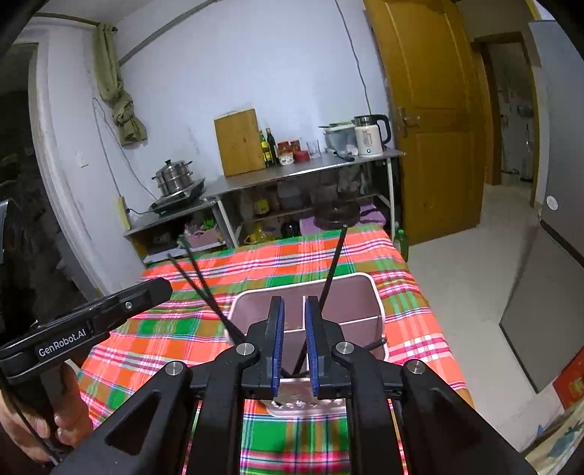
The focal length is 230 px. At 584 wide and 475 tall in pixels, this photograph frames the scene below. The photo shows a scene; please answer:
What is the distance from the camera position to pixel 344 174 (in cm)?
146.2

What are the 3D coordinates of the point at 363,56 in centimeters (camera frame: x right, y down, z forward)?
(50.9, -130.2, 122.0)

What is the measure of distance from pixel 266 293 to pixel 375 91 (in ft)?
5.57

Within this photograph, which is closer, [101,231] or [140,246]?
[101,231]

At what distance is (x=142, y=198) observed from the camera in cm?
149.3

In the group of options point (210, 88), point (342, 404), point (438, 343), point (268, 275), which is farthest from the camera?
point (210, 88)

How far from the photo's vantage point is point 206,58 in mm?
1190

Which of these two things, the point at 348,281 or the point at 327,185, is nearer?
the point at 348,281

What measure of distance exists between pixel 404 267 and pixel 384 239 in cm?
11.9

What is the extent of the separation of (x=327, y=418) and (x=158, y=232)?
161.6 centimetres

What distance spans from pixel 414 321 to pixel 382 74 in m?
1.72

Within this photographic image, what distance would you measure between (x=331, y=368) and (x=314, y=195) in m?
1.55

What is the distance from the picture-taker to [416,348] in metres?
0.25

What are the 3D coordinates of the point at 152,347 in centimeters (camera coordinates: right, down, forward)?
(-27.7, 21.4, 35.8)

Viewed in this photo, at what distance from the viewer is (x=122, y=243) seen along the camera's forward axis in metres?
1.23

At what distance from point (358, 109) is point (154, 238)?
1.72 metres

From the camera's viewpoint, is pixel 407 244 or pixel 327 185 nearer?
pixel 407 244

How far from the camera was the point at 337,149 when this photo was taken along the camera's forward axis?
140.4cm

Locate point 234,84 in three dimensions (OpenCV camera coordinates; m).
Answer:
(-0.393, -1.062, 1.314)

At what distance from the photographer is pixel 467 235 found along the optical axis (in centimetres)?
147.4

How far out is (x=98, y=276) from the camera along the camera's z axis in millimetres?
1036

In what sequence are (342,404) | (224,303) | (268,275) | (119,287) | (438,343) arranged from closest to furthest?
(342,404)
(438,343)
(224,303)
(268,275)
(119,287)

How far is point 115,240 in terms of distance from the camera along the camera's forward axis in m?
1.17
